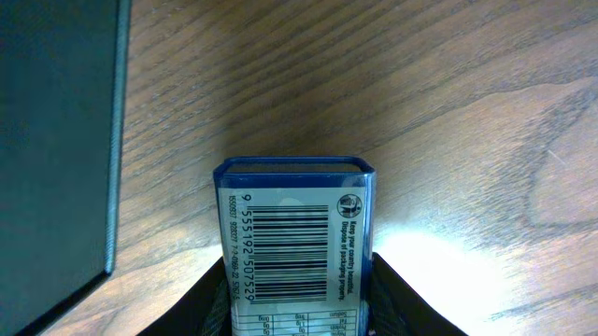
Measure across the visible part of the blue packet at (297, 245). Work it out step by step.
Actual size: about 3.6 cm
Edges: (221, 245), (371, 245)
Size in the image = 371 - 221 = 150 px
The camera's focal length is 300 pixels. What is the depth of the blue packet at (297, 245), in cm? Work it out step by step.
Depth = focal length * actual size / size in the image = 300 * 3.6 / 150 = 7.2 cm
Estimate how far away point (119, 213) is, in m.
0.121
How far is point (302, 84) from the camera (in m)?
0.105
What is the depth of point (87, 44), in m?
0.093
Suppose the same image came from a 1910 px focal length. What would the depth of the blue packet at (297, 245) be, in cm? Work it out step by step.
Depth = focal length * actual size / size in the image = 1910 * 3.6 / 150 = 45.8 cm
